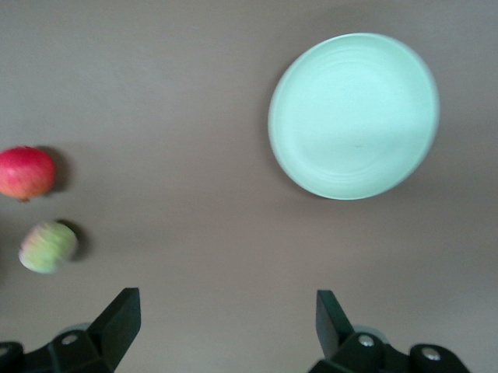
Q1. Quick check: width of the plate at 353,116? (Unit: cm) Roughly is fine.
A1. 23

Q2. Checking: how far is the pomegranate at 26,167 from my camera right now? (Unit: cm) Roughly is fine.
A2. 42

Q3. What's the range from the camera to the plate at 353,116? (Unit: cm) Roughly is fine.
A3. 43

